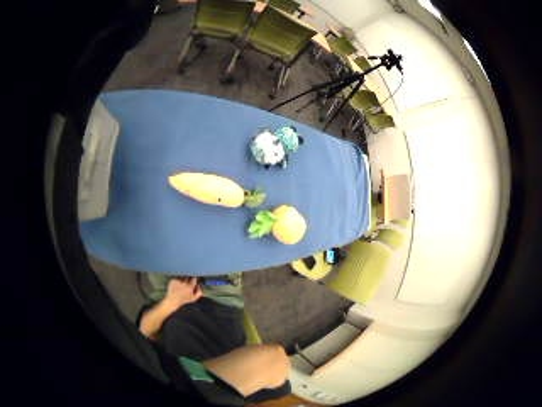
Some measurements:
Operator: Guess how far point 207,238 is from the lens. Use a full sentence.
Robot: The distance from the camera to point 207,238 is 26.1 cm.
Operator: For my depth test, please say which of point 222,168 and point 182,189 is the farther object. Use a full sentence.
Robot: Of the two, point 222,168 and point 182,189, the farther is point 222,168.
